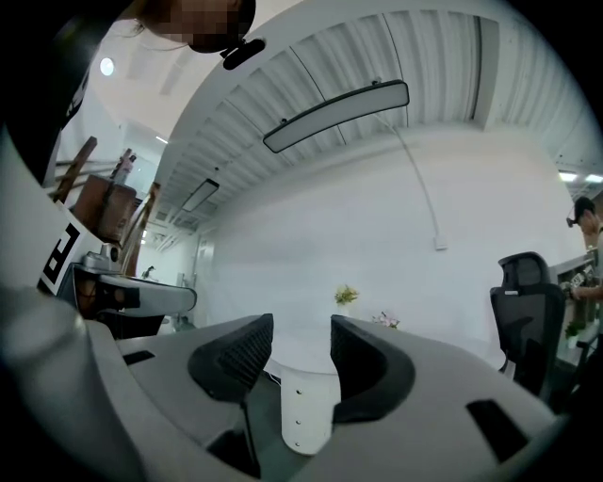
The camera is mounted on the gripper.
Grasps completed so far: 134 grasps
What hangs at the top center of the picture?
A long ceiling light
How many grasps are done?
134 grasps have been completed so far.
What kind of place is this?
An indoor room with white walls
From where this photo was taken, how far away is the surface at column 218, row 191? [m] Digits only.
2.24
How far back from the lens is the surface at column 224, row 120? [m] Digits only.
1.08
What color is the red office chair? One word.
Black
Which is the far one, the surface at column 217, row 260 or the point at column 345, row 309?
surface at column 217, row 260
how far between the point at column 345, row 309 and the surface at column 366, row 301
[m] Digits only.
0.26
